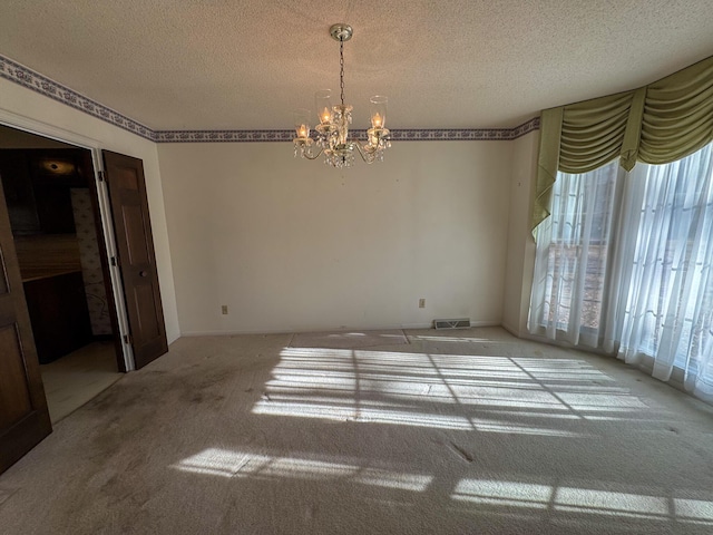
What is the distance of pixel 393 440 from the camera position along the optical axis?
1.94 meters

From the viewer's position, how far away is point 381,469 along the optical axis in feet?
5.64

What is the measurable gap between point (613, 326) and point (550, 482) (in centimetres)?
205

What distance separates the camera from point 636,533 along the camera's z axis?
4.42 ft

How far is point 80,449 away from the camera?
1.89 metres

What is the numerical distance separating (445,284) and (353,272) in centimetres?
123

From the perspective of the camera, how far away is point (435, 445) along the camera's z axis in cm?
190

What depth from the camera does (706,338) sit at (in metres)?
2.18

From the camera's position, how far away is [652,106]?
2.40m

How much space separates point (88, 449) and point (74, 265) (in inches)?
102

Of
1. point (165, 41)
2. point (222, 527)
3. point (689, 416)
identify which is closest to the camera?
point (222, 527)

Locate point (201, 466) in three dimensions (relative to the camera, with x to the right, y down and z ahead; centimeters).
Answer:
(-94, 120, 175)

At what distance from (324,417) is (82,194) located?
373 centimetres

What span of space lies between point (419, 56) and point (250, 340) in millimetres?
3357

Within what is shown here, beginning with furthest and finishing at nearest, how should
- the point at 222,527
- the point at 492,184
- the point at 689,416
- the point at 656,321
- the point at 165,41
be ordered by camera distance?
the point at 492,184 > the point at 656,321 > the point at 689,416 > the point at 165,41 > the point at 222,527

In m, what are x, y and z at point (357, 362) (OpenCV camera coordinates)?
(0.01, 0.99, 3.01)

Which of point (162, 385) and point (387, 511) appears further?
point (162, 385)

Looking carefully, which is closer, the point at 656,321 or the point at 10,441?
the point at 10,441

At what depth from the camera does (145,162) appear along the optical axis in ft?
10.6

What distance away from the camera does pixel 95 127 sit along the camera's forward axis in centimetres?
258

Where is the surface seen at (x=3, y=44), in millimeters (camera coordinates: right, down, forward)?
(-2095, -1327, 1720)

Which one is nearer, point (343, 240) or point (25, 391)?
point (25, 391)

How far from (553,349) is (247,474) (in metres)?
3.22
